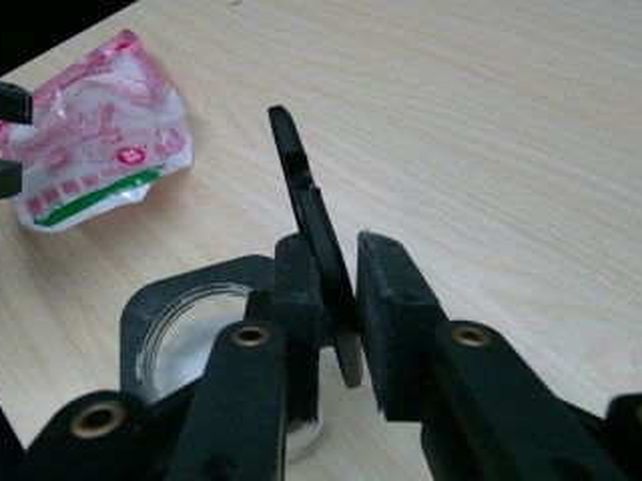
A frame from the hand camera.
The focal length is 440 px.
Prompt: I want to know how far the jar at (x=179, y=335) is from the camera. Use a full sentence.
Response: The camera sees the jar at (x=179, y=335) at a depth of 0.186 m.

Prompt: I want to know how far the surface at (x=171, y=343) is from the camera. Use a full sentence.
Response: The camera sees the surface at (x=171, y=343) at a depth of 0.184 m.

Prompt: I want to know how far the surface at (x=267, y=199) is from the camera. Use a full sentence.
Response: The camera sees the surface at (x=267, y=199) at a depth of 0.314 m.

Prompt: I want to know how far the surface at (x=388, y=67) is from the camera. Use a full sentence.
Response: The camera sees the surface at (x=388, y=67) at a depth of 0.389 m.

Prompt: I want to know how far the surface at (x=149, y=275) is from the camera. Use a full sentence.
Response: The camera sees the surface at (x=149, y=275) at a depth of 0.286 m.

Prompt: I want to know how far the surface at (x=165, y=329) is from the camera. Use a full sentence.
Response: The camera sees the surface at (x=165, y=329) at a depth of 0.182 m.

